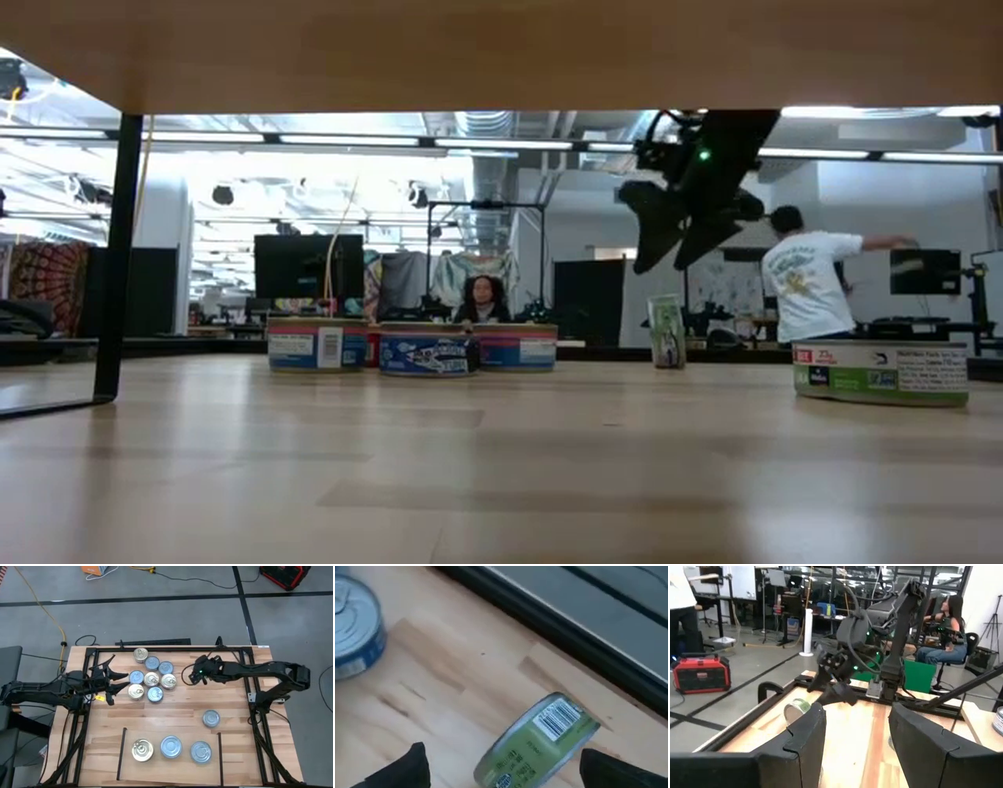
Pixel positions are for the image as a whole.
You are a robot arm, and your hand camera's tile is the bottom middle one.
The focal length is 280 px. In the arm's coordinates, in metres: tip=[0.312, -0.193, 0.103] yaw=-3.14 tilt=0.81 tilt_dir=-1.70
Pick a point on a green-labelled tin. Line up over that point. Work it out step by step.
Green-labelled tin: pixel (534, 751)
Where the gripper would land: (492, 781)
Offset right in the image ~ 0.020 m
Offset up in the image ~ 0.013 m
Image right, in the arm's axes = (cos(yaw), sin(yaw)) = (cos(-3.14), sin(-3.14)) = (-1.000, -0.002)
Image up, in the arm's axes = (-sin(yaw), cos(yaw)) = (0.002, -1.000)
Move = offset right * image right + offset up * image up = 0.020 * (-1.000, -0.002) + 0.013 * (0.002, -1.000) = (-0.020, -0.013) m
Target = tip + move = (0.312, -0.193) + (-0.020, -0.013) = (0.292, -0.206) m
Distance to move = sqrt((-0.020)**2 + (-0.013)**2) = 0.024 m
Lined up before the move (within 0.02 m)? 0.024 >= 0.02, so no
